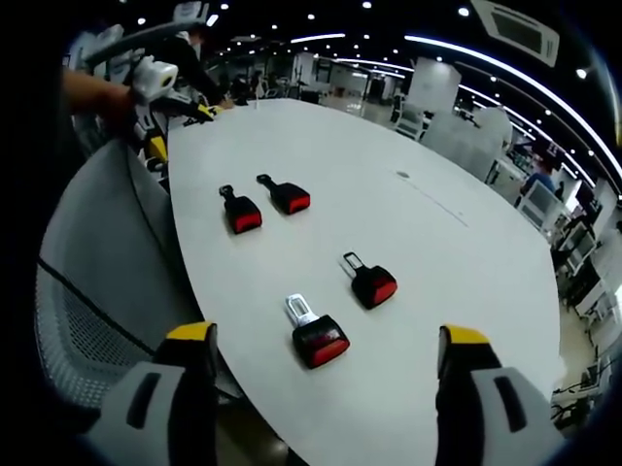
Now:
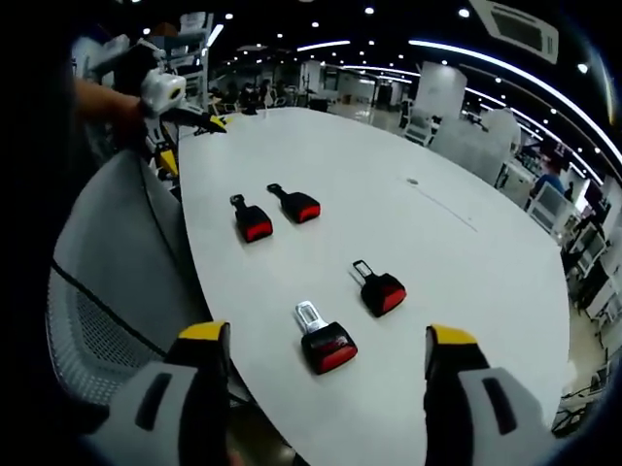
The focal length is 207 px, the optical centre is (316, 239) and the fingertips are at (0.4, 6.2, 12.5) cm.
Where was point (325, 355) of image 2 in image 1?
[316, 349]
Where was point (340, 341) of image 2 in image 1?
[332, 334]
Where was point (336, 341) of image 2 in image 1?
[328, 334]
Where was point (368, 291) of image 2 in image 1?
[359, 284]
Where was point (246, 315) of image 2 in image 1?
[235, 307]
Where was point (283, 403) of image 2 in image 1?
[275, 399]
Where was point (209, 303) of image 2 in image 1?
[196, 294]
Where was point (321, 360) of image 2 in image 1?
[313, 354]
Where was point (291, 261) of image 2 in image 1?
[280, 253]
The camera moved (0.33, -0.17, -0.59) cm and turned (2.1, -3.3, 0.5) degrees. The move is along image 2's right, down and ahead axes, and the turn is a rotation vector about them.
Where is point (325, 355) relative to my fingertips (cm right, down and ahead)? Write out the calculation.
Same point in image 1: (316, 349)
Lens distortion: too large to triangulate
Estimated depth ≈ 18.7 cm
Right of the camera ≈ 0.8 cm
Down from the camera ≈ 11.9 cm
From the fingertips = (right, down, depth) - fingertips = (0.8, 11.9, 18.7) - (0.4, 6.2, 12.5) = (0.4, 5.7, 6.2) cm
Between the fingers? no
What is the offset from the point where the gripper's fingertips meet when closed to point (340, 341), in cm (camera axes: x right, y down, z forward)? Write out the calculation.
Same point in image 1: (332, 334)
Lens distortion: small
Without the rotation = (332, 334) rotated by (-2.1, 3.3, -0.5) degrees = (345, 344)
Disparity in x = 345 - 340 = 5 px, too small to triangulate
Estimated depth ≈ 19.9 cm
Right of the camera ≈ 2.5 cm
Down from the camera ≈ 10.8 cm
From the fingertips = (right, down, depth) - fingertips = (2.5, 10.8, 19.9) - (0.4, 6.2, 12.5) = (2.1, 4.6, 7.4) cm
Between the fingers? no
